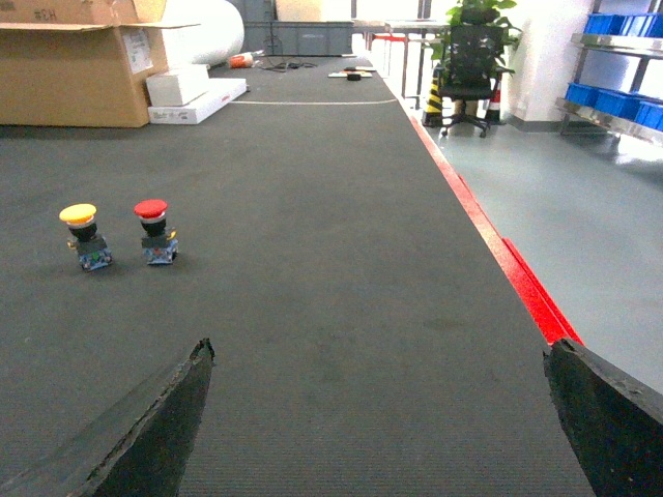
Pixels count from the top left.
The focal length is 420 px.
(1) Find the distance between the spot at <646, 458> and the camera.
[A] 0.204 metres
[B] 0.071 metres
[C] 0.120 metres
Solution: [B]
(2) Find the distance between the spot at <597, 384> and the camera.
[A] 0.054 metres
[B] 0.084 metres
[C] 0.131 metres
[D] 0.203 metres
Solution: [B]
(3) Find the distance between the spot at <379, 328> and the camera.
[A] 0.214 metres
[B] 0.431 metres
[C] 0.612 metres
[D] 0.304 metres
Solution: [B]
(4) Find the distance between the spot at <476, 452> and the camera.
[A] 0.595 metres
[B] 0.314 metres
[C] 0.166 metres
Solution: [B]
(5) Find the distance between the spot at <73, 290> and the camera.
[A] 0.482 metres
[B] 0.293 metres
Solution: [A]
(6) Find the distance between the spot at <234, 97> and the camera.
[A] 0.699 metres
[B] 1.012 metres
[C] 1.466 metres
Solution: [C]
